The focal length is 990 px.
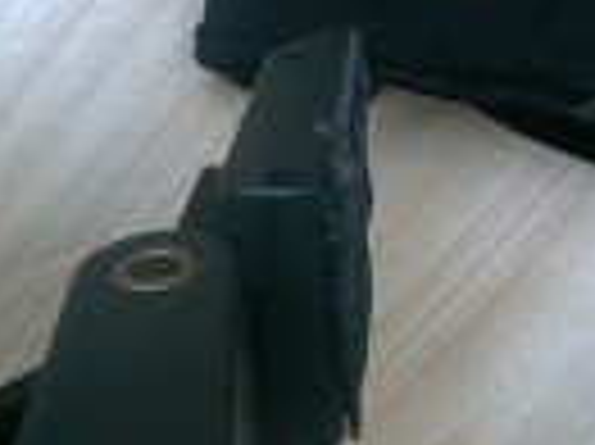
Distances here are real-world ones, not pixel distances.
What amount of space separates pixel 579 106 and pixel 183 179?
62 millimetres

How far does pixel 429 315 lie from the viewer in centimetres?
15.2

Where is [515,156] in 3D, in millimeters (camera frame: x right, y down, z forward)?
(35, -10, 154)

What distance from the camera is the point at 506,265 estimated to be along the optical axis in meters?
0.152

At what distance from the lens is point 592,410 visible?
15.0 cm

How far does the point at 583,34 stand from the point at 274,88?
0.225ft

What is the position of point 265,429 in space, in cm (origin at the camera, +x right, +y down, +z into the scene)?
(-0.2, 1.7, 8.7)

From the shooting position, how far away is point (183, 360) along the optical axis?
0.068 m

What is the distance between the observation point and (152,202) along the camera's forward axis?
0.156 meters

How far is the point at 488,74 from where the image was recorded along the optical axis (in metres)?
0.147

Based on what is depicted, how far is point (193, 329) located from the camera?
0.235ft

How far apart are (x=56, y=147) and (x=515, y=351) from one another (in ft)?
0.252

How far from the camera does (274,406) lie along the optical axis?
0.087 metres

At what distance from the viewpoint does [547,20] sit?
14.6 centimetres

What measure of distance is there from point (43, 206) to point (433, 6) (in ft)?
0.218

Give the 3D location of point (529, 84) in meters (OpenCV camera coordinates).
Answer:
(0.035, -0.021, 0.147)
